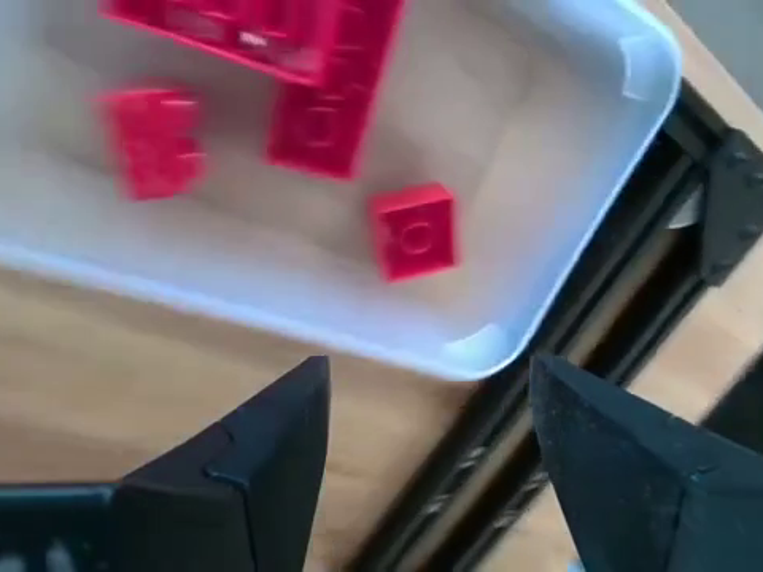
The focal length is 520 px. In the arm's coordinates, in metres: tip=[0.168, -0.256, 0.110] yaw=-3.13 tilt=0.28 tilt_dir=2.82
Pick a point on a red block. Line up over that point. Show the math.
Red block: pixel (414, 212)
Where the gripper would land: (334, 205)
Error right in the image ≈ 0.028 m
Error up in the image ≈ 0.003 m
Image right, in the arm's axes = (cos(yaw), sin(yaw)) = (cos(-3.13), sin(-3.13)) = (-1.000, -0.012)
Image up, in the arm's axes = (-sin(yaw), cos(yaw)) = (0.012, -1.000)
Move = error right × image right + error up × image up = 0.028 × (-1.000, -0.012) + 0.003 × (0.012, -1.000) = (-0.028, -0.003) m
New position = tip + move = (0.168, -0.256) + (-0.028, -0.003) = (0.140, -0.259) m
Distance to move = √((-0.028)² + (-0.003)²) = 0.028 m
Already lined up (within 0.02 m)? 0.028 ≥ 0.02, so no
